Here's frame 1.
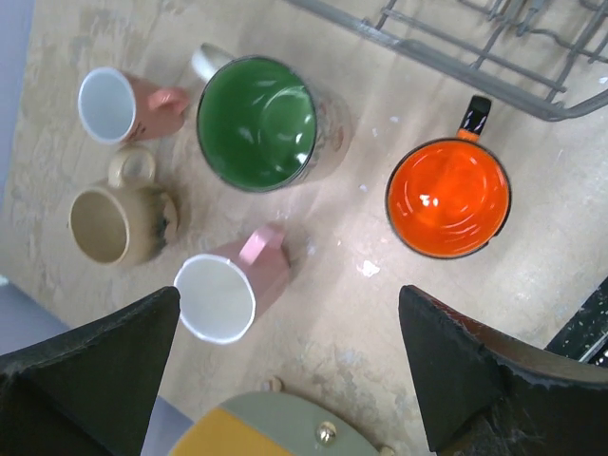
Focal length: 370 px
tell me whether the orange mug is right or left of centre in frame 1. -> right
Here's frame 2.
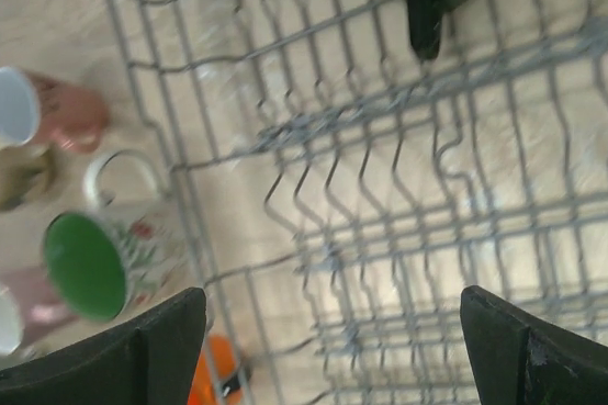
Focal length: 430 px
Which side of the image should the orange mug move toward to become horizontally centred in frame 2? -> right
